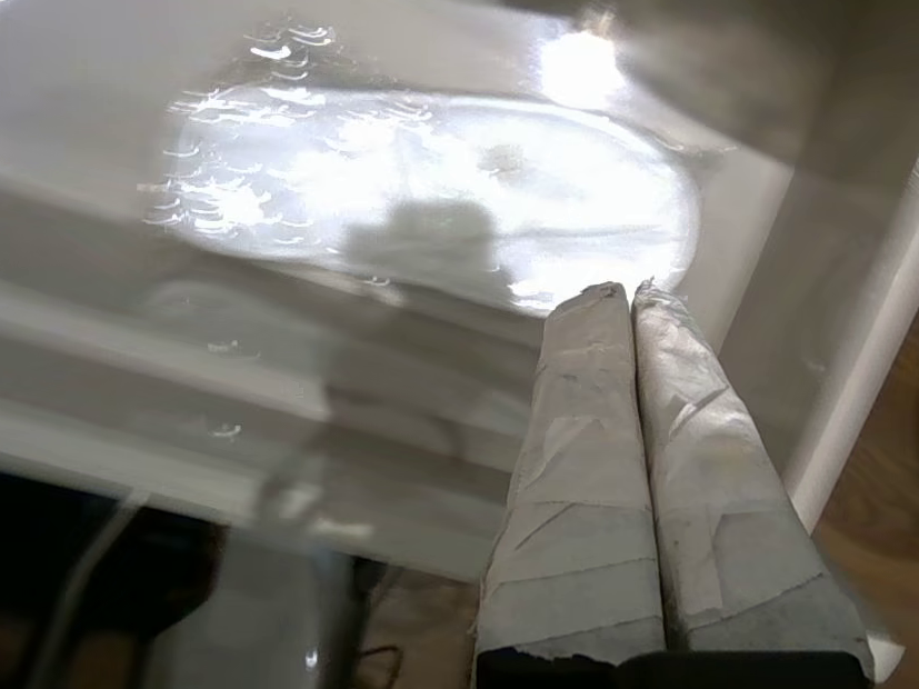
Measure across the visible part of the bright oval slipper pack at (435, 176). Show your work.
Physical size ≈ 27.7 cm
Edge pixels: (169, 112), (695, 239)
Apparent size = √((695 − 169)² + (239 − 112)²) = 541 px
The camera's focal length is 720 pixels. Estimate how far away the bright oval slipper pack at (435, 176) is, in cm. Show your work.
Depth = focal length × physical size ÷ apparent size = 720 × 27.7 ÷ 541 = 36.9 cm
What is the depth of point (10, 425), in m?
0.214
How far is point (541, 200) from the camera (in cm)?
37.1
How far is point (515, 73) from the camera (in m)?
0.391
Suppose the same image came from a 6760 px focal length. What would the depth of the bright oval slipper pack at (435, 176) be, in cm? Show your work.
Depth = focal length × physical size ÷ apparent size = 6760 × 27.7 ÷ 541 = 346.1 cm
